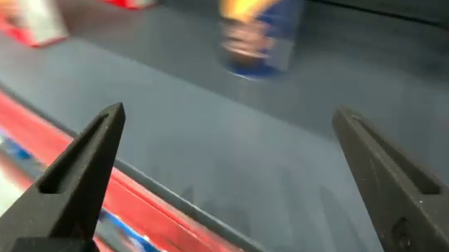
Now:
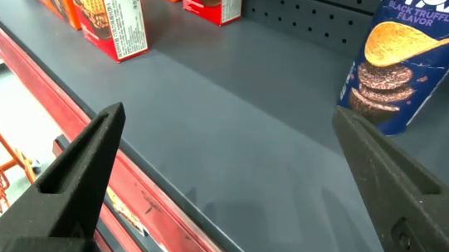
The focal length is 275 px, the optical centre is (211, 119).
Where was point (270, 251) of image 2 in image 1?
[162, 170]
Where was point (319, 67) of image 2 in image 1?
[218, 36]
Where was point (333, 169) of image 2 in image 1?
[219, 108]
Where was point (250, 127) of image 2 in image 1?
[154, 87]
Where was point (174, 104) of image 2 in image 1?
[88, 77]
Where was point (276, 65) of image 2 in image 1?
[182, 38]
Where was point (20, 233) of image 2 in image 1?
on the gripper
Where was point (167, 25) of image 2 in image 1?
[85, 14]
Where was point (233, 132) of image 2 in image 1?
[139, 92]
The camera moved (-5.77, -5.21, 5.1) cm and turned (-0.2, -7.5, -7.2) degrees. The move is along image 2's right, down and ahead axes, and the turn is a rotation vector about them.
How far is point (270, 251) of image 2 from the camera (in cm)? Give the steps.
In image 1: (162, 170)
Lens distortion: small
With the camera's turn undone = (162, 170) rotated by (0.2, 7.5, 7.2) degrees = (193, 164)
Shift in y = 164 - 251 = -87 px
Pixels from centre = 164 - 119 = 45 px
Depth = (focal length * move down - pixels from centre * move ahead) / shift = (275 * (-5.21) - 45 * 5.1) / (-87) = (-1432.75 - 229.5) / (-87) = -1662.25 / (-87) = 19.1 cm
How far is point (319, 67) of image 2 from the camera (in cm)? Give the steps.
In image 1: (218, 36)
Lens distortion: small
With the camera's turn undone = (218, 36) rotated by (0.2, 7.5, 7.2) degrees = (265, 38)
Shift in x = 265 - 319 = -54 px
Pixels from centre = 265 - 211 = 54 px
Depth = (focal length * move right - pixels from centre * move ahead) / shift = (275 * (-5.77) - 54 * 5.1) / (-54) = (-1586.75 - 275.4) / (-54) = -1862.15 / (-54) = 34.5 cm
